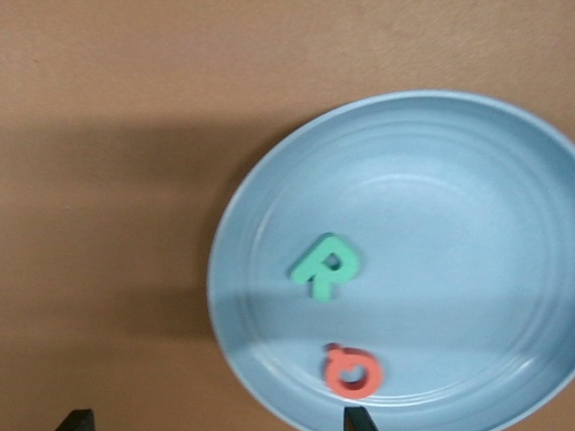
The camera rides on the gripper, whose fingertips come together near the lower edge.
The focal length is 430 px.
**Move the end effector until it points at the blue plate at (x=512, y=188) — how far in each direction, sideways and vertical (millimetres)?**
139 millimeters right, 88 millimeters up

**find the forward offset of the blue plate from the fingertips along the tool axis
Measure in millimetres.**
52 millimeters

